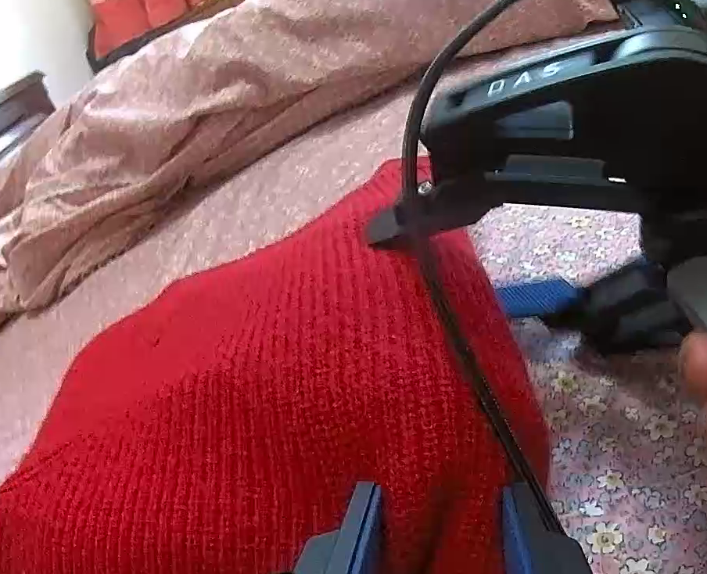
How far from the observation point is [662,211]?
0.099 meters

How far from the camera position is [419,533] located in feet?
0.366

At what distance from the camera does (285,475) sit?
5.02 inches

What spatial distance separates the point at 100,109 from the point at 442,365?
0.627 metres

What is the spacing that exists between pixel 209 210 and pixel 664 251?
0.472m

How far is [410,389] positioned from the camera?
126 mm

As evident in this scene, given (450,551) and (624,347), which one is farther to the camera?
(624,347)

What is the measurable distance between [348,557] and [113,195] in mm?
565

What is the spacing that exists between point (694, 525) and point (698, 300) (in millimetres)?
83

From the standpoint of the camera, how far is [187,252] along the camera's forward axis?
0.457 meters

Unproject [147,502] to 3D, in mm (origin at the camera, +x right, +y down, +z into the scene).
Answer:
(-65, 61, 126)

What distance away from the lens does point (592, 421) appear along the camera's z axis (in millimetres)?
156

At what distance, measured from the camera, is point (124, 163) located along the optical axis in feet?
1.755

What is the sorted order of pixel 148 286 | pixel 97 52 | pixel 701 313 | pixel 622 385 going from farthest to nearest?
1. pixel 97 52
2. pixel 148 286
3. pixel 622 385
4. pixel 701 313

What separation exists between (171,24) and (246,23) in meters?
1.959

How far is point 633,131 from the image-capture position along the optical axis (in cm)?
8.9

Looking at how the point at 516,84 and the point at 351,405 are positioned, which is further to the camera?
the point at 351,405

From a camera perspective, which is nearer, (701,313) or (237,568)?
(701,313)

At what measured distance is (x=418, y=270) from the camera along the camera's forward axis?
0.158m

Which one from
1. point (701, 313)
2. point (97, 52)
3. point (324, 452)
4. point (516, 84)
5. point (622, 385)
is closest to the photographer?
point (701, 313)

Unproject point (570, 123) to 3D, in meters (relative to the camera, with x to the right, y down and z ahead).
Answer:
(0.047, -0.039, 0.098)

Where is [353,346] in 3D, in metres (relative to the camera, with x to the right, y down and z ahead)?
(0.000, 0.017, 0.139)

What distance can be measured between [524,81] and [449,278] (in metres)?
0.072
